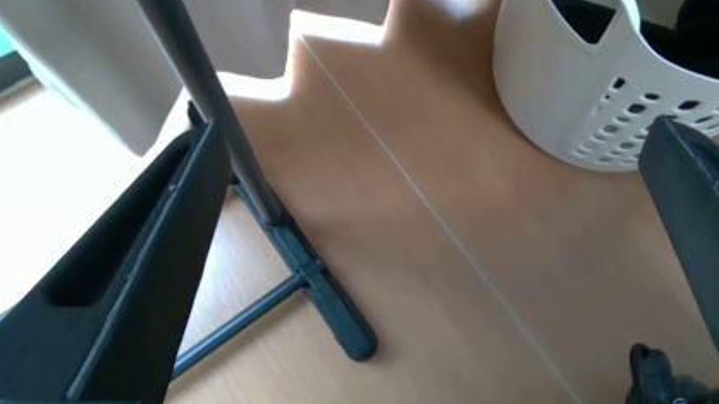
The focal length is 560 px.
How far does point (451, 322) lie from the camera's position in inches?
28.04

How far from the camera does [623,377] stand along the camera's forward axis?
0.69m

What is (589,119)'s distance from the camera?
1.979 ft

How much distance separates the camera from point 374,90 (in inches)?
32.14

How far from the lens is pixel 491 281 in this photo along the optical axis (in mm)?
729

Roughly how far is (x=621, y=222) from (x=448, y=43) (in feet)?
1.19

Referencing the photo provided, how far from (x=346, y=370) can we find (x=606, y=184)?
431 mm

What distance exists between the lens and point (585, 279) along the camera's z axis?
0.73 meters

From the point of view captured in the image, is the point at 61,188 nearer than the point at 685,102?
No

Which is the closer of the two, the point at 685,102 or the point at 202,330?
the point at 685,102

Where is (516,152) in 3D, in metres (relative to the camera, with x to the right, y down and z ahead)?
(0.223, -0.072, 0.785)

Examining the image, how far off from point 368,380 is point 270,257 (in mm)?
195

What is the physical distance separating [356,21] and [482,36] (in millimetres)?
195

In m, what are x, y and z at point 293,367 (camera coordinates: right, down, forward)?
(-0.078, 0.196, 0.697)

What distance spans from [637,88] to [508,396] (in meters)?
0.39

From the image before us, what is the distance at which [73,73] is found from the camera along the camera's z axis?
1.768ft

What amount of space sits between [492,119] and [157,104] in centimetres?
45.2

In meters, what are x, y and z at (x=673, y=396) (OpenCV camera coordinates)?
(0.266, 0.165, 0.472)

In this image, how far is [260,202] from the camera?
622mm

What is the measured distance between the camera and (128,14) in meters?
0.59
